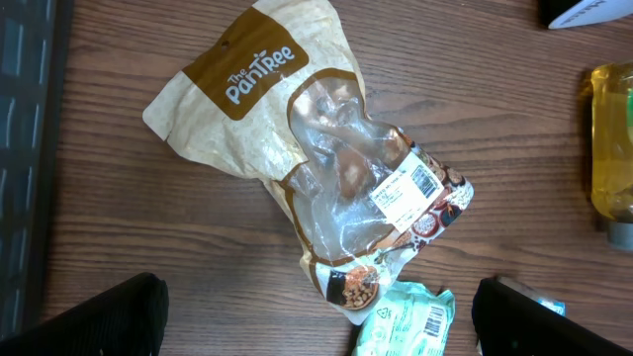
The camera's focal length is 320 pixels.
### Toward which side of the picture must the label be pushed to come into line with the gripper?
left

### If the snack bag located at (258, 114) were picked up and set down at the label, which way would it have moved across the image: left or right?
right

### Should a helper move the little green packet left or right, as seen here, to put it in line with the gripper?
left

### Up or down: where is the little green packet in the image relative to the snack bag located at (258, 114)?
down

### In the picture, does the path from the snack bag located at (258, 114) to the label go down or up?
down

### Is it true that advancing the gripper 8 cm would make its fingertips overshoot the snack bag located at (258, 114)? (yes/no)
no

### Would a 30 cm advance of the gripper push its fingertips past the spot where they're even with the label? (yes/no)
yes

